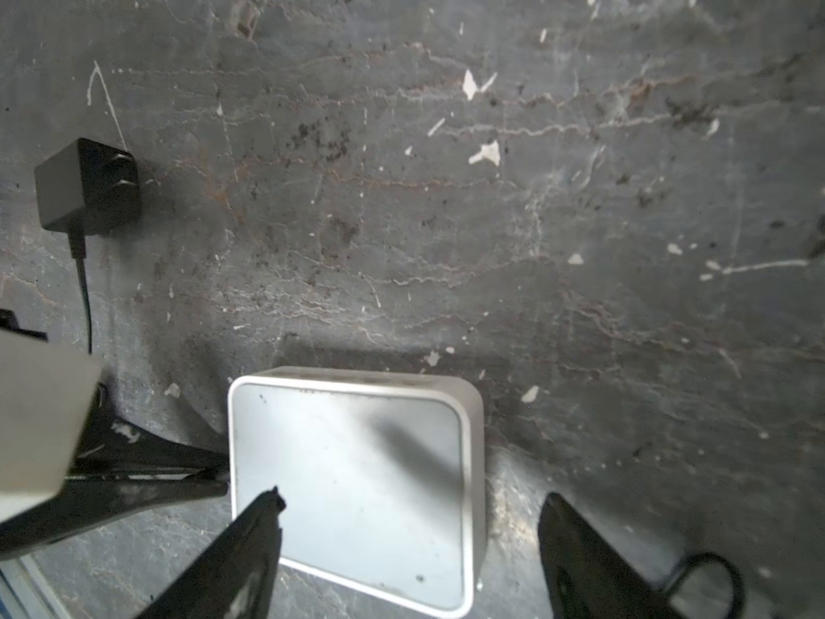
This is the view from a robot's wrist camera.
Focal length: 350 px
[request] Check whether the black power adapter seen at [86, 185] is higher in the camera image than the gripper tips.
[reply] Yes.
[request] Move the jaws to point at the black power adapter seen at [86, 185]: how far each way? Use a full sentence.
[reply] Getting the TCP in line with the black power adapter seen at [86, 185] takes 0.163 meters to the left and 0.062 meters up.
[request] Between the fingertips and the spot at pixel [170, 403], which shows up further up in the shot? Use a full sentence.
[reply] The spot at pixel [170, 403] is further up in the shot.
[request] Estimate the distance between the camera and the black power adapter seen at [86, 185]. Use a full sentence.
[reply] In camera coordinates, the black power adapter seen at [86, 185] has a depth of 0.176 meters.
